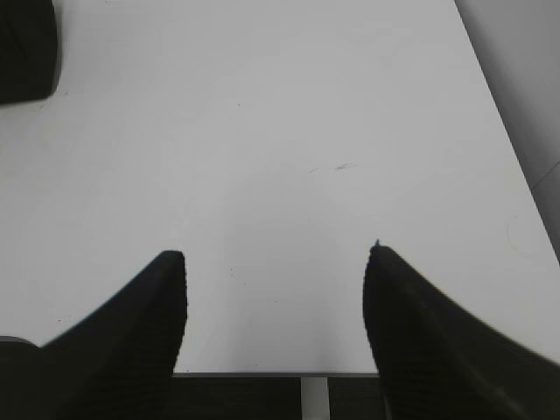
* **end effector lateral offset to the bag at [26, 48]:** Left 18.8 cm.
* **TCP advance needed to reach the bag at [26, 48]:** 25.4 cm.
